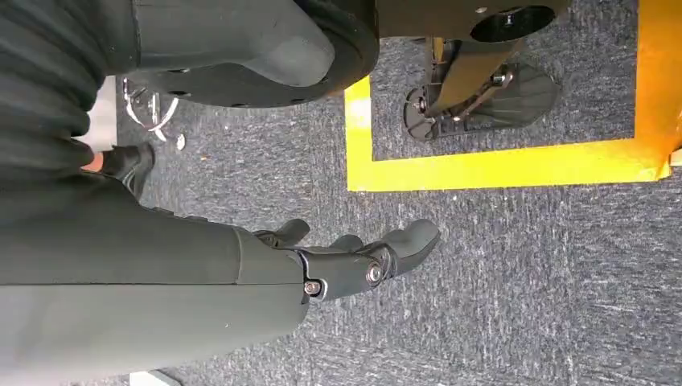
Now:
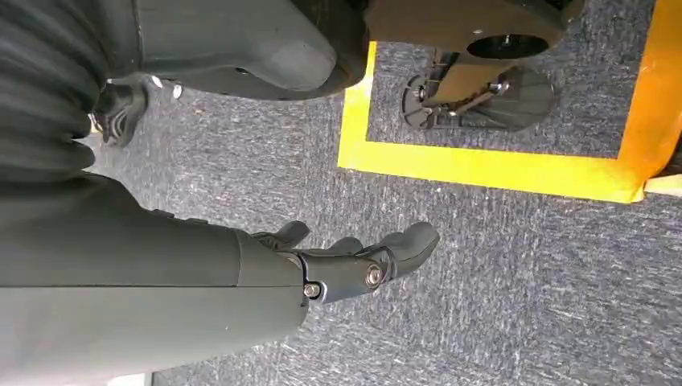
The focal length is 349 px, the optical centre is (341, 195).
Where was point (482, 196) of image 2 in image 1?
[500, 197]
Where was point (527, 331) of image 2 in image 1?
[575, 333]
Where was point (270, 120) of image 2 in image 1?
[275, 156]
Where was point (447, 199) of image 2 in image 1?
[465, 205]
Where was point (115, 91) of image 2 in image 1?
[124, 153]
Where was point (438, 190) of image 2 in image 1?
[454, 198]
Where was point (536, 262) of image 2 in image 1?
[571, 257]
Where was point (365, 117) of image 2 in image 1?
[369, 138]
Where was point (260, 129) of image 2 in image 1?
[266, 166]
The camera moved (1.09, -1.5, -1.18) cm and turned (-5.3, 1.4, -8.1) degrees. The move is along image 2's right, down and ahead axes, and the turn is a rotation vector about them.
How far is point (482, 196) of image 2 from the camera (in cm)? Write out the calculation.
Match in image 1: (500, 197)
Lens distortion: small
With the camera's turn undone = (500, 197) rotated by (5.3, -1.4, 8.1) degrees = (490, 187)
Parallax in y = 187 - 196 = -9 px, too small to triangulate
Depth ≈ 60.5 cm
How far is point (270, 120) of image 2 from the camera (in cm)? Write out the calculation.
Match in image 1: (275, 156)
Lens distortion: small
With the camera's turn undone = (275, 156) rotated by (5.3, -1.4, 8.1) degrees = (274, 113)
Parallax in y = 113 - 120 = -7 px, too small to triangulate
Depth ≈ 86.8 cm
